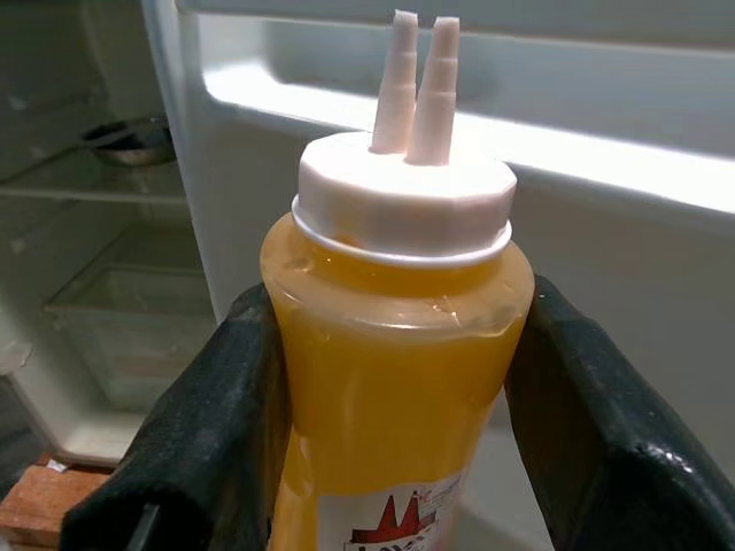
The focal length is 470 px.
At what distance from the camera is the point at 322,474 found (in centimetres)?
8.6

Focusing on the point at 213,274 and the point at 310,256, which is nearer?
the point at 310,256

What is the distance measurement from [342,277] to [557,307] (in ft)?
0.114

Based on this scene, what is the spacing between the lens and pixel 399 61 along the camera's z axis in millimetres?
63

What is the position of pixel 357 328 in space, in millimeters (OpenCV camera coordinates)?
(-1, 8, 64)

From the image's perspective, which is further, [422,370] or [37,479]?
[37,479]

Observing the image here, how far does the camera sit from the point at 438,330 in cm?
6.4

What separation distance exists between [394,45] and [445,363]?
4.4cm

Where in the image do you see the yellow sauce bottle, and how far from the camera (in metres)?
(396, 380), 0.067 metres

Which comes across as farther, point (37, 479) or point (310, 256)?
point (37, 479)

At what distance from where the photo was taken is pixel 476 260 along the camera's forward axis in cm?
6.6

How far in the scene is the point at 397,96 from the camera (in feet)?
0.215

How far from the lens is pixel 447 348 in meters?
0.065

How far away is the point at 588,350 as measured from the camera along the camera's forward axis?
6.5cm

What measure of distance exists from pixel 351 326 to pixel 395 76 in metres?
0.035

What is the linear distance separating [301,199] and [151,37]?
7.87 inches

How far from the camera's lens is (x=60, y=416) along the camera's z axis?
0.687m

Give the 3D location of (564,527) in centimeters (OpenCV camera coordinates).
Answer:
(2.8, 3.6, 6.6)
